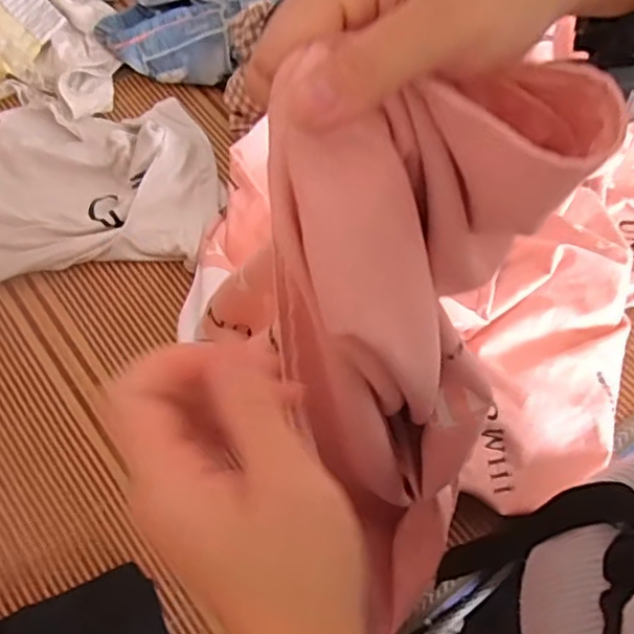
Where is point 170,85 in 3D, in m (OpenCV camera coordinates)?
(-0.235, -0.366, 1.061)

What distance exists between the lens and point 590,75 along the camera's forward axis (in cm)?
23.8

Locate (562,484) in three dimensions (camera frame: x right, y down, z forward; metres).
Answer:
(0.264, 0.183, 0.740)

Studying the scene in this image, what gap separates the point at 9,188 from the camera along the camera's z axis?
935 millimetres

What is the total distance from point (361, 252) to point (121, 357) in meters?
0.645

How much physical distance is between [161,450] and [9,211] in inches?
33.00

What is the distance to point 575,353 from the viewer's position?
30.66 inches

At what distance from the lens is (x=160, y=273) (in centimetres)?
89.5

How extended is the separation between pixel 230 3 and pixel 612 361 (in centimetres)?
76.8

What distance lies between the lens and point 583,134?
255 mm

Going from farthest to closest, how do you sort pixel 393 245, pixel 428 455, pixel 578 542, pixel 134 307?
pixel 134 307 > pixel 428 455 > pixel 578 542 > pixel 393 245

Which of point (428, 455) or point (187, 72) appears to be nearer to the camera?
point (428, 455)

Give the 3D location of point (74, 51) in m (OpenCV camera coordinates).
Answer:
(-0.383, -0.418, 1.045)

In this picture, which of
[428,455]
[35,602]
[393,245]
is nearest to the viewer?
[393,245]

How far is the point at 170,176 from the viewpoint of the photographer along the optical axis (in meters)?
0.926

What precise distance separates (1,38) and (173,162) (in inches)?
14.31

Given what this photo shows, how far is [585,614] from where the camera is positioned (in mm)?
360

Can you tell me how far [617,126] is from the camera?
0.232 m

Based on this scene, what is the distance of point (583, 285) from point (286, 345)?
0.595 metres

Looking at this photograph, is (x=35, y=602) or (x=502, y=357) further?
(x=502, y=357)

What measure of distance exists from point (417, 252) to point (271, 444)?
0.115 metres

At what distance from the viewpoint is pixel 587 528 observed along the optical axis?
0.389 meters

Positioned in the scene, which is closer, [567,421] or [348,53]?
[348,53]
